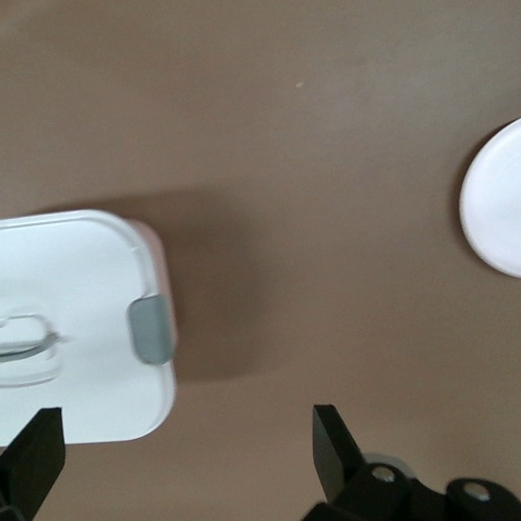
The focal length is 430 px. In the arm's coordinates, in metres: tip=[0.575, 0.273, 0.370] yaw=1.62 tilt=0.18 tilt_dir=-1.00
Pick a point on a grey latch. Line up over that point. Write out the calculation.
Grey latch: pixel (149, 313)
Spot straight below the gripper: (251, 246)
Offset right in the picture ~ -0.084 m
Offset up in the picture ~ -0.037 m
Picture right, in the arm's axes = (cos(yaw), sin(yaw)) = (cos(1.62), sin(1.62)) = (-0.049, 0.999)
Picture up, in the arm's axes = (-sin(yaw), cos(yaw)) = (-0.999, -0.049)
Move = offset right * picture right + offset up * picture up = -0.084 * (-0.049, 0.999) + (-0.037) * (-0.999, -0.049) = (0.041, -0.082) m
New position = tip + move = (0.575, 0.273) + (0.041, -0.082) = (0.616, 0.191) m
Distance to move = sqrt(0.041**2 + (-0.082)**2) = 0.092 m
Lined up before the move (within 0.02 m)? 0.092 >= 0.02, so no
